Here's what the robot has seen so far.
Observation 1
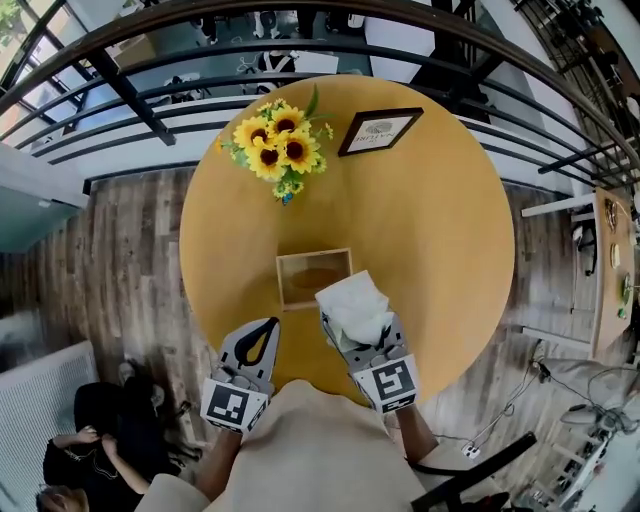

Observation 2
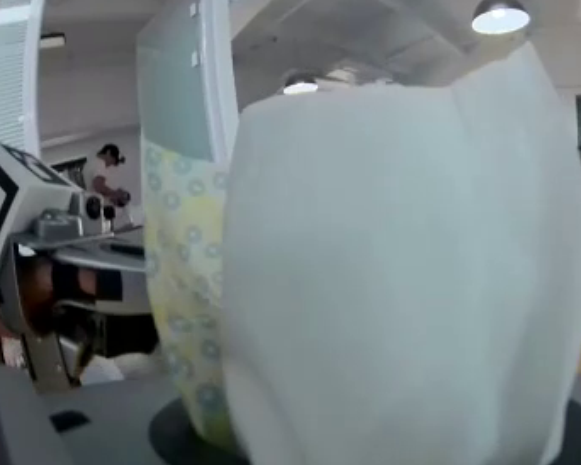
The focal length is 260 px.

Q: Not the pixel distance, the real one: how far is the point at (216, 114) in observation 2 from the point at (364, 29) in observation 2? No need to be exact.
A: 12 feet
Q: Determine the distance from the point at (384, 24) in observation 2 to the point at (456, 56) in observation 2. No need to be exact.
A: 7 feet
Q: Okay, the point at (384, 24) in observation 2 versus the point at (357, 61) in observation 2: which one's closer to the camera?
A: the point at (384, 24) in observation 2
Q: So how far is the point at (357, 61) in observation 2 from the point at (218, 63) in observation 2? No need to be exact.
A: 13 feet
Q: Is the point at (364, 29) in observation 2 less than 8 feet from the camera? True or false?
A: false
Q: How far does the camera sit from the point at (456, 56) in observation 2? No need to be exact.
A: 13 feet
